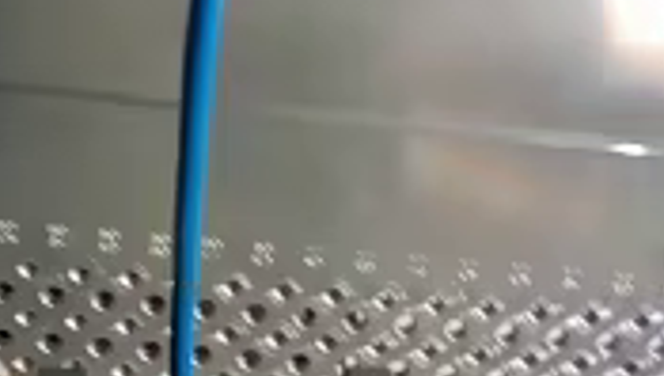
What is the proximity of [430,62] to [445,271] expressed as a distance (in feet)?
0.266

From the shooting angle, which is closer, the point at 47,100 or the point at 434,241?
the point at 47,100

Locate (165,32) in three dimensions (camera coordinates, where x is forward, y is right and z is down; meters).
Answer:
(0.415, -0.060, -0.056)

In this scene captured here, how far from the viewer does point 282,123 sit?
0.427 m

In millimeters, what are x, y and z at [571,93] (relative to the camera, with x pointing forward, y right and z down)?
(435, 86, -34)

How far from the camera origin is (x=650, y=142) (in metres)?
0.443

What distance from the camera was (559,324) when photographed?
18.08 inches

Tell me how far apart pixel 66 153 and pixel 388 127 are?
121mm

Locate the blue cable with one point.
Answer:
[206, 81]

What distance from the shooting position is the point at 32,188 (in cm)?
42.4

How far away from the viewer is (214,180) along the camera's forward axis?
431mm

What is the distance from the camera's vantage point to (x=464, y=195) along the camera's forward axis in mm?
441

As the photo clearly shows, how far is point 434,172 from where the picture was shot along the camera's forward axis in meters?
0.438

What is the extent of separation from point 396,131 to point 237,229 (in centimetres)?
7.0

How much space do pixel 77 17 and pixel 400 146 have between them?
128mm

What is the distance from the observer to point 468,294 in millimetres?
453
